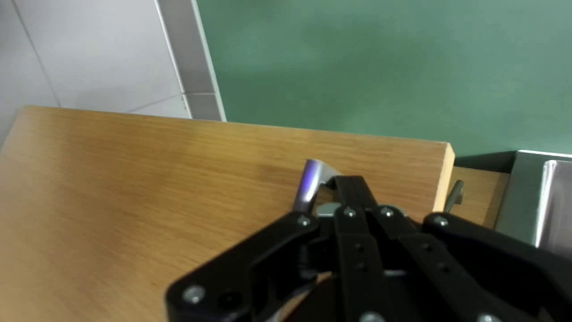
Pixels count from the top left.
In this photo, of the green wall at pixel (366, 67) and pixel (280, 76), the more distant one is pixel (280, 76).
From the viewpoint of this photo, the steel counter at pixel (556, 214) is 18.0 inches away.
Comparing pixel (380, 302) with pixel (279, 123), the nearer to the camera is pixel (380, 302).
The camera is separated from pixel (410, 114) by 23.3 inches.
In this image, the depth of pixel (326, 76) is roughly 25.6 inches.
